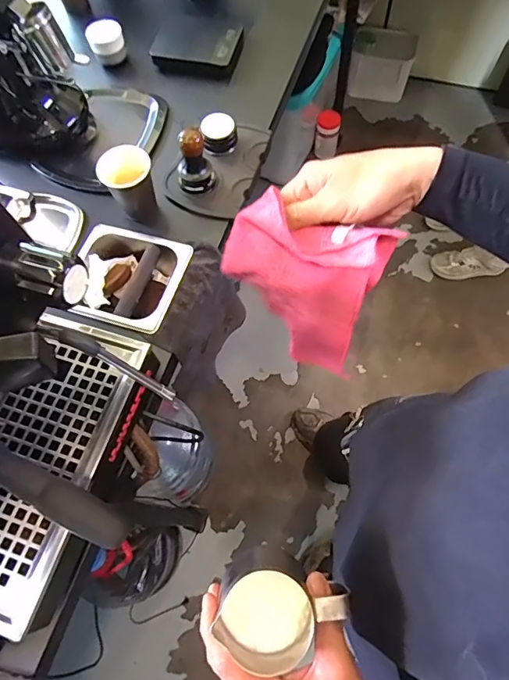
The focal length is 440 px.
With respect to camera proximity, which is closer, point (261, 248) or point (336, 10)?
point (261, 248)

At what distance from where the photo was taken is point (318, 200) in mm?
374

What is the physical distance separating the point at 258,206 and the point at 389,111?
2001 millimetres

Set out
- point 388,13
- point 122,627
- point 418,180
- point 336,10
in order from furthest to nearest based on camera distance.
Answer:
point 388,13, point 336,10, point 122,627, point 418,180

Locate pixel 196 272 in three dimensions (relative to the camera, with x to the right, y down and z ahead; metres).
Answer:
(-0.090, -0.104, 0.685)

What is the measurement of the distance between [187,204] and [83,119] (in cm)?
29.7

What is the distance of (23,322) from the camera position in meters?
0.383

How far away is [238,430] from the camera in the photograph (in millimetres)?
1526

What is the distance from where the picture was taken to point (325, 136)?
187.2cm

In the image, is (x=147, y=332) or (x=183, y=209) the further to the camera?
(x=183, y=209)

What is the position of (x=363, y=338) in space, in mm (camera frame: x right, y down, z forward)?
(403, -4, 1641)

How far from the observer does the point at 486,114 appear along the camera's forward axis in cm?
207.8

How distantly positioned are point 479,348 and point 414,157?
1.426 meters

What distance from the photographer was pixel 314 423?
1459mm

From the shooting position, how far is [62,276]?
313mm

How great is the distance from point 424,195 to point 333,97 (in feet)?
5.461

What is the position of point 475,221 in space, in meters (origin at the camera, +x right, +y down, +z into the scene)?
(0.187, -0.100, 0.375)

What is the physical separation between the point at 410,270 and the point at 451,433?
1506 mm

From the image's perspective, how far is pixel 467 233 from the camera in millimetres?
395

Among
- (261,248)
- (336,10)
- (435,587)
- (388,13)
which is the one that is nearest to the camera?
(435,587)

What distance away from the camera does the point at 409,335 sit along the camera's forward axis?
1649 mm

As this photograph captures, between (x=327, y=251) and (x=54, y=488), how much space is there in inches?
11.91

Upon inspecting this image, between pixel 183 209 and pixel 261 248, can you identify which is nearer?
pixel 261 248
